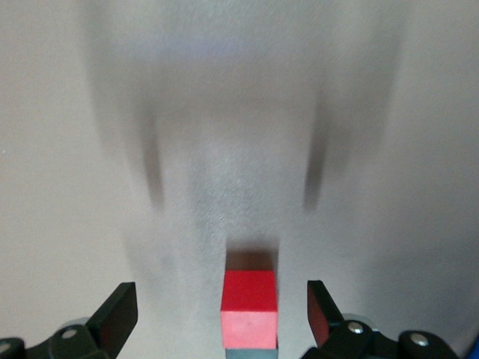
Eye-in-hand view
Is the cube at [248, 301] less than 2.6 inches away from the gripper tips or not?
Yes.

